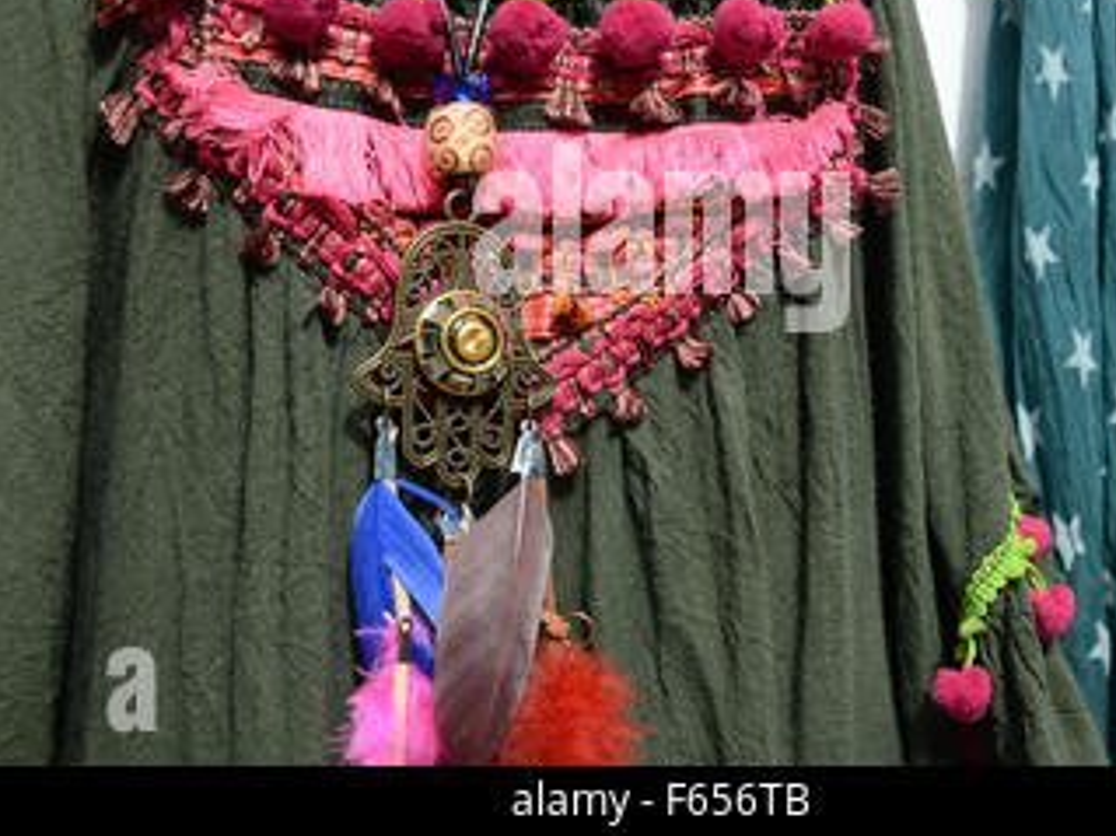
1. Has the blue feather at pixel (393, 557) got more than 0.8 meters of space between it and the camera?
No
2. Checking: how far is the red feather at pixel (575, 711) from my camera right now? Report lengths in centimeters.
46.5 centimeters
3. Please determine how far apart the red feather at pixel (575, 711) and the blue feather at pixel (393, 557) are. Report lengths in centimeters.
6.4 centimeters
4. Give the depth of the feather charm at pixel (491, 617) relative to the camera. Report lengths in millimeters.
458 millimeters
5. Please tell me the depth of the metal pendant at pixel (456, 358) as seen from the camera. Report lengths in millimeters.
484 millimeters
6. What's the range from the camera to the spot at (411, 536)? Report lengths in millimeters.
477 millimeters
